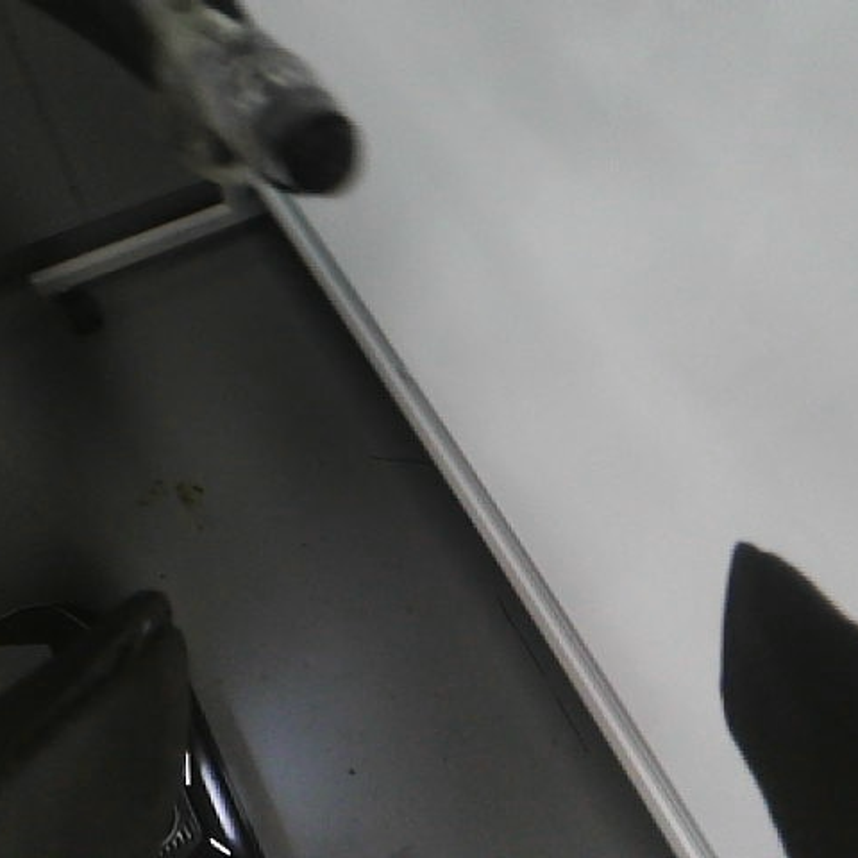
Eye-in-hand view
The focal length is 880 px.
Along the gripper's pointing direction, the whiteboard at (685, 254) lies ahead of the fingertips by 9.7 inches.
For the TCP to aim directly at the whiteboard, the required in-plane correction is 3.5 inches right and 0.2 inches up.
